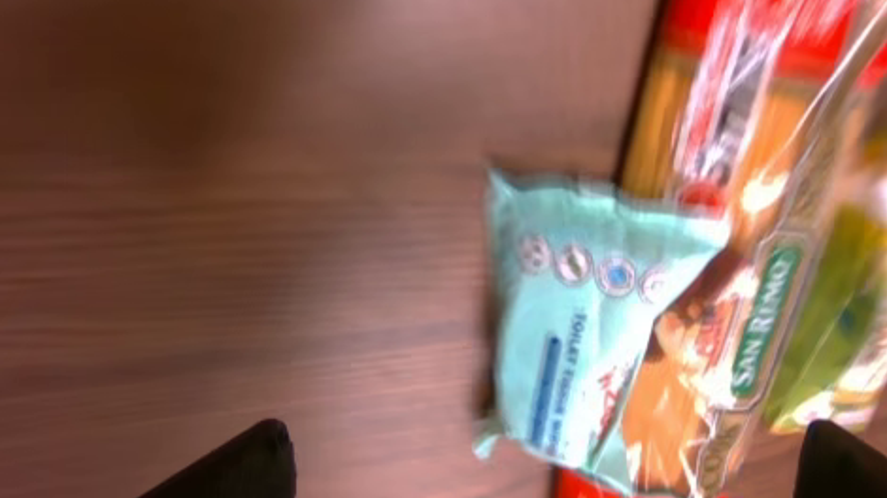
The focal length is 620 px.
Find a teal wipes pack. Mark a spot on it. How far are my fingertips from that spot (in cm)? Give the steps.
Where the fingertips would meet: at (527, 453), depth ≈ 9.5 cm
Teal wipes pack: at (597, 255), depth ≈ 21.2 cm
Forward = object depth − fingertip depth = 21.2 − 9.5 = 11.7 cm
Right of the fingertips ≈ 2.3 cm
Down from the fingertips ≈ -2.7 cm
Distance = √(forward² + right² + down²) = √(11.7² + 2.3² + (-2.7)²) = 12.2 cm
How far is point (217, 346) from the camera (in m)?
0.227
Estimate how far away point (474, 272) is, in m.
0.242
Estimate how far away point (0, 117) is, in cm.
18.2
